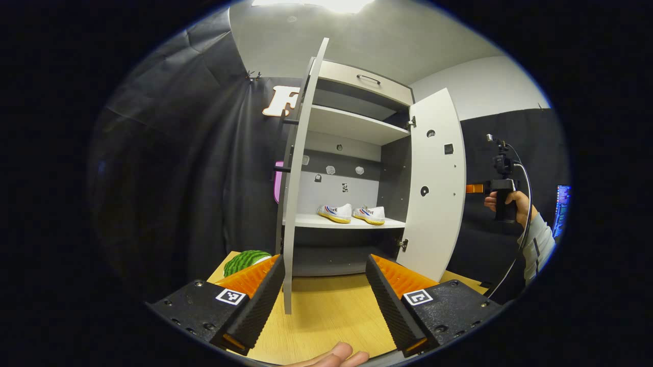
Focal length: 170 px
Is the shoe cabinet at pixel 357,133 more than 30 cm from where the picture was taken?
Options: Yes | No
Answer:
Yes
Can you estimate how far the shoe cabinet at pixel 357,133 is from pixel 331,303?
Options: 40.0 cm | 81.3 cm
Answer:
81.3 cm
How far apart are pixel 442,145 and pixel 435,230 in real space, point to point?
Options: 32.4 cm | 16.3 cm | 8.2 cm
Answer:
32.4 cm
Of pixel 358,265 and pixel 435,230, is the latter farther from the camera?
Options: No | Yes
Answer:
No
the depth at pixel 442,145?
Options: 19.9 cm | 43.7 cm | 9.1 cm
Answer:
43.7 cm
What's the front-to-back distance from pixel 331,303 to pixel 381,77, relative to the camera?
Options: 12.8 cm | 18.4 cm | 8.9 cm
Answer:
18.4 cm
